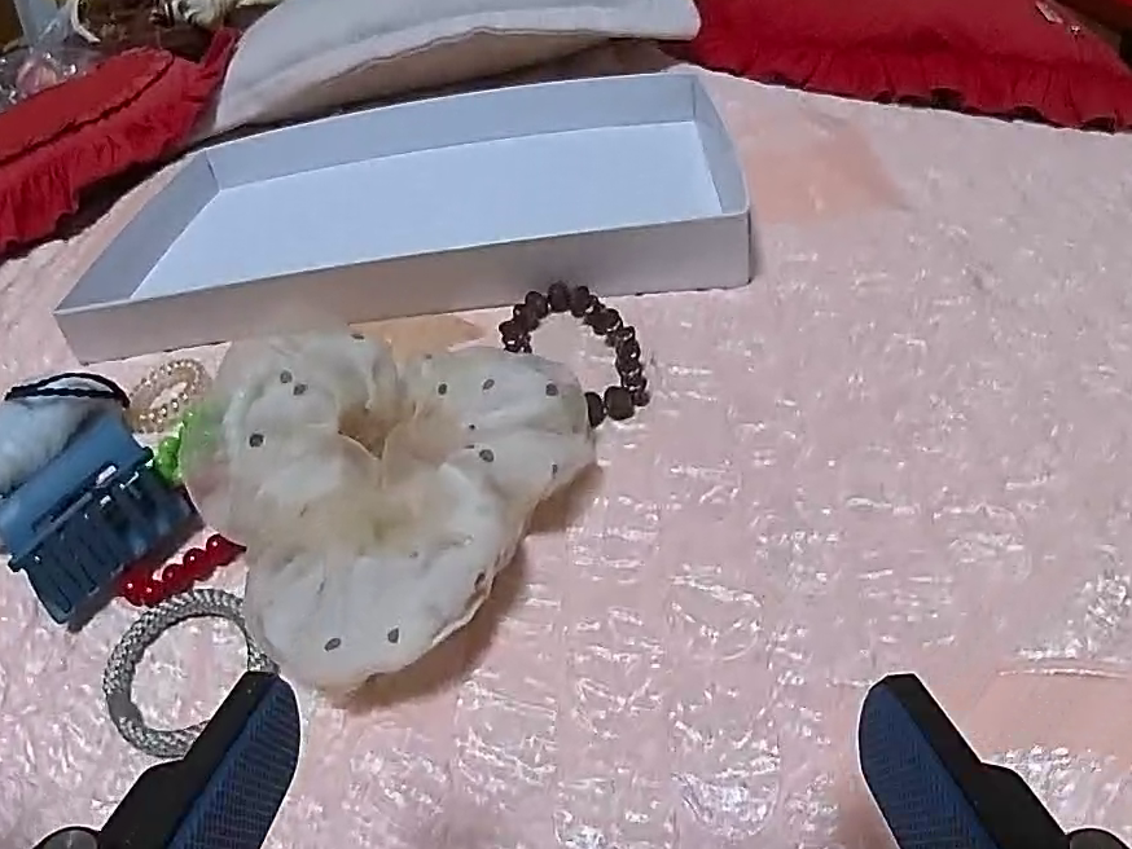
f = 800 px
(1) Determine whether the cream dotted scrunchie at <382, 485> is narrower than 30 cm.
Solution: yes
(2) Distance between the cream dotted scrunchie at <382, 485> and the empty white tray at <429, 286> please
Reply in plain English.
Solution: approx 13.0 cm
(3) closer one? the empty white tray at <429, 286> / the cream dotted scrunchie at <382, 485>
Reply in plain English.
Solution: The closer one is the cream dotted scrunchie.
